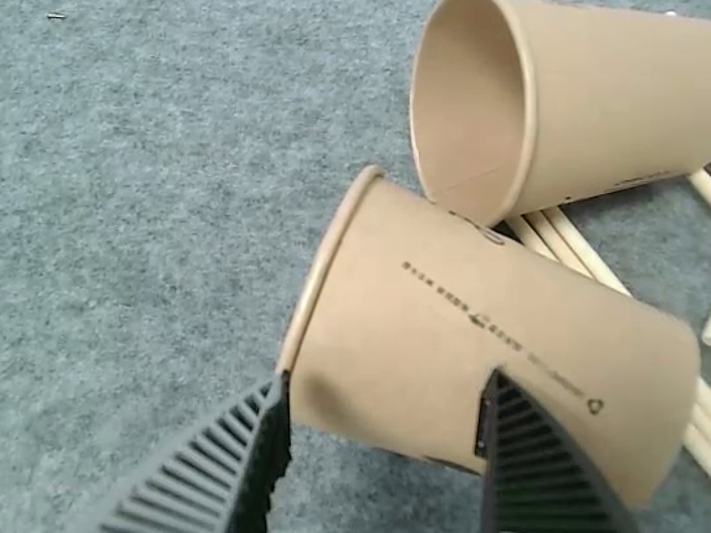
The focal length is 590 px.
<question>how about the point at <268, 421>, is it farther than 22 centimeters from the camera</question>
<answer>no</answer>
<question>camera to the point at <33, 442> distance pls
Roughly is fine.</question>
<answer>The point at <33, 442> lies at roughly 17 centimeters from the camera.</answer>
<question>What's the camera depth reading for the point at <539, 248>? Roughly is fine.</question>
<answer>The camera is separated from the point at <539, 248> by 20 centimeters.</answer>
